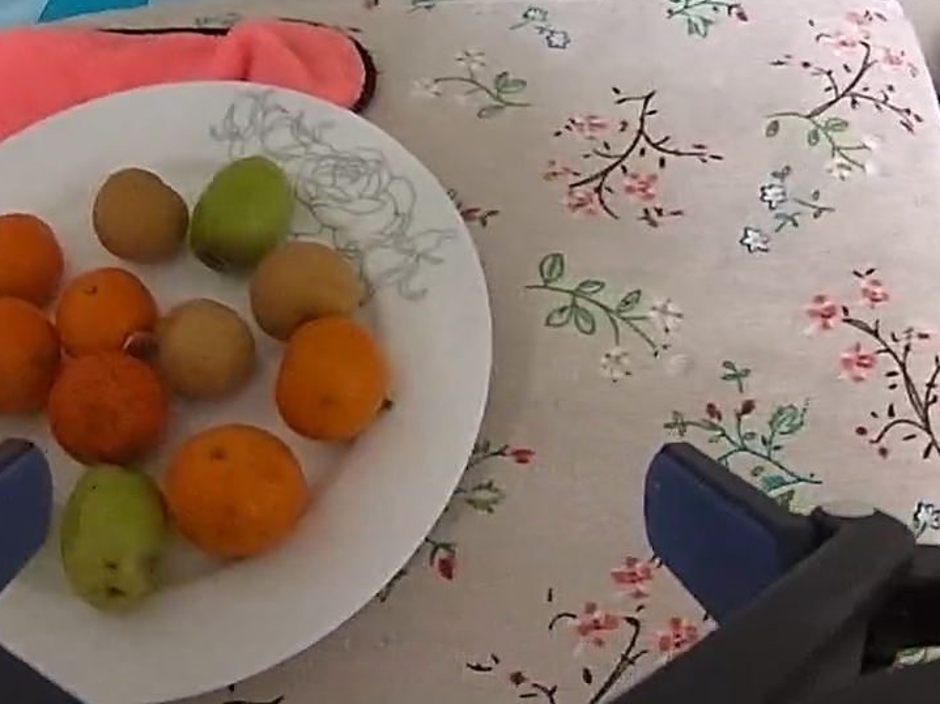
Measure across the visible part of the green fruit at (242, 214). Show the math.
Physical span ≈ 3.6 cm
Edge pixels: (206, 263), (279, 166)
Span in pixels = √((279 - 206)² + (263 - 166)²) = 121 px
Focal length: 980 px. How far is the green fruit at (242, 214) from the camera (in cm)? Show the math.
Depth = focal length × physical span / span in pixels = 980 × 3.6 / 121 = 29.2 cm
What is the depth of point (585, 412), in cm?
25.4
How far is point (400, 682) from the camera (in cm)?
21.6
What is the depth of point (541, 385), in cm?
26.1
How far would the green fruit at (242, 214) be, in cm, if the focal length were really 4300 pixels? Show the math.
Depth = focal length × physical span / span in pixels = 4300 × 3.6 / 121 = 127.9 cm
